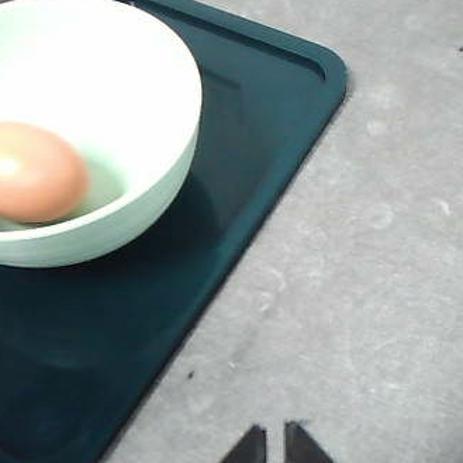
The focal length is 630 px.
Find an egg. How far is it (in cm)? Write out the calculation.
Pixel: (18, 170)
Edges: (0, 215), (38, 126)
Size in pixels = √((38 − 0)² + (215 − 126)²) = 97 px
Real size ≈ 4.1 cm
Depth = focal length × real size / size in pixels = 630 × 4.1 / 97 = 26.6 cm
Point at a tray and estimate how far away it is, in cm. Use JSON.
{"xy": [18, 370], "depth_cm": 26.2}
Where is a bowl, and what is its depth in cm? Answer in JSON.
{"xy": [90, 69], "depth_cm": 29.8}
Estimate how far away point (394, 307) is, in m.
0.28
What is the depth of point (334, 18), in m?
0.37
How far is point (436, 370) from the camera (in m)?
0.26
